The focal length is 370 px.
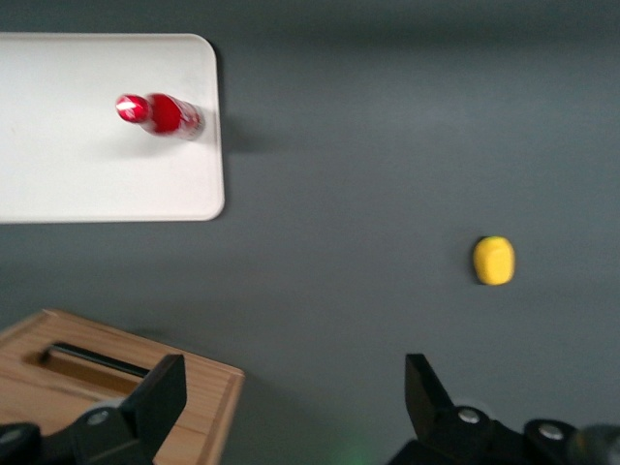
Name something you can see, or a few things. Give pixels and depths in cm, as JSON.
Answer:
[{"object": "bottle", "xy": [157, 112], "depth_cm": 41.5}]

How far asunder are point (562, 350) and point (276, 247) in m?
0.53

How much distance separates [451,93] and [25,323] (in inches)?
28.57

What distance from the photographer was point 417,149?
1.880 feet

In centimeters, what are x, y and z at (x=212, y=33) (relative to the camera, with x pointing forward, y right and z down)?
(53.0, -14.6, -28.6)

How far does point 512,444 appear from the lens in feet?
0.30

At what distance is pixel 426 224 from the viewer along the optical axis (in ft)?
1.96

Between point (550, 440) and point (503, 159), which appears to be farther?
point (503, 159)

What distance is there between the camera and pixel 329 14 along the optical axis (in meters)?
0.53

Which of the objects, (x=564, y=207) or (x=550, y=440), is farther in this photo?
(x=564, y=207)

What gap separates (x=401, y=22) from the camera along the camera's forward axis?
21.06 inches

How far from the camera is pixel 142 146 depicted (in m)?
0.56

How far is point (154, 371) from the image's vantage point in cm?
12.6

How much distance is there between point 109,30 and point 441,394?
62.7 centimetres

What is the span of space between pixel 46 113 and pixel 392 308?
0.61 m

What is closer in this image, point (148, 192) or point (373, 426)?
point (148, 192)

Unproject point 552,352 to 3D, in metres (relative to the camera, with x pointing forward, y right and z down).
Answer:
(0.653, 0.420, 0.211)

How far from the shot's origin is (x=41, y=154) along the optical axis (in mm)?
557
